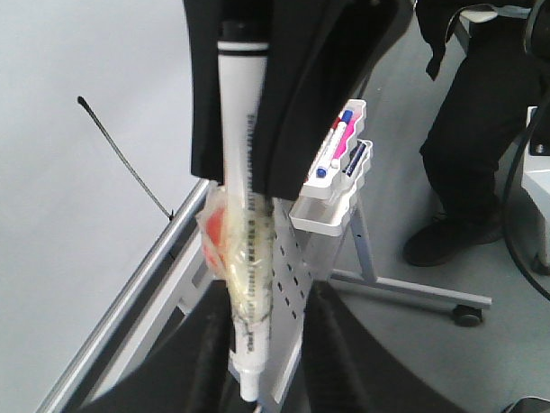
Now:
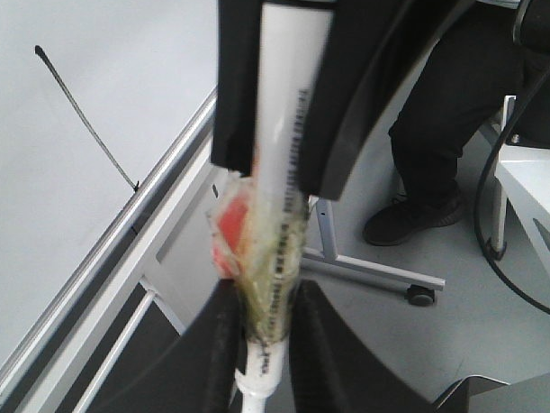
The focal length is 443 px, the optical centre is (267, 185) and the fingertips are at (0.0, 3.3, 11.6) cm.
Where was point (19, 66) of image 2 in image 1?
[65, 114]
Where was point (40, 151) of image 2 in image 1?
[85, 187]
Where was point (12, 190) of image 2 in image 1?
[61, 223]
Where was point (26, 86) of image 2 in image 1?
[72, 131]
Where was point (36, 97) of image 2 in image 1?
[81, 141]
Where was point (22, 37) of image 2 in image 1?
[67, 90]
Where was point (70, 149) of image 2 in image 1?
[111, 184]
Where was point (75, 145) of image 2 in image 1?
[115, 181]
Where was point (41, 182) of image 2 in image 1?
[87, 215]
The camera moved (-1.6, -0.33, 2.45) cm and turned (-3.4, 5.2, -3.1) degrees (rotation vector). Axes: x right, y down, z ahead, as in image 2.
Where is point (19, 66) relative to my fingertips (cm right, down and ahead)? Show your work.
Same point in image 1: (65, 114)
Lens distortion: small
Without the rotation = (65, 114) rotated by (3.4, -5.2, 3.1) degrees = (16, 70)
Parallax in y = 70 - 66 = 4 px, too small to triangulate
Depth: about 28.4 cm
Right of the camera: about -15.7 cm
Down from the camera: about -7.6 cm
From the fingertips = (right, down, depth) - fingertips = (-15.7, -7.6, 28.4) - (0.0, 3.3, 11.6) = (-15.7, -10.9, 16.8) cm
Between the fingers? no
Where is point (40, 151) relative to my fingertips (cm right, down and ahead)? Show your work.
Same point in image 1: (85, 187)
Lens distortion: small
Without the rotation = (85, 187) rotated by (3.4, -5.2, 3.1) degrees = (36, 149)
Parallax in x = 36 - 40 = -4 px, too small to triangulate
Depth: about 30.8 cm
Right of the camera = (x - centre x) * depth / focal length = (40 - 267) * 30.8 / 443 = -15.8 cm
Down from the camera = (y - centre y) * depth / focal length = (151 - 185) * 30.8 / 443 = -2.4 cm
From the fingertips = (right, down, depth) - fingertips = (-15.8, -2.4, 30.8) - (0.0, 3.3, 11.6) = (-15.8, -5.7, 19.2) cm
Between the fingers? no
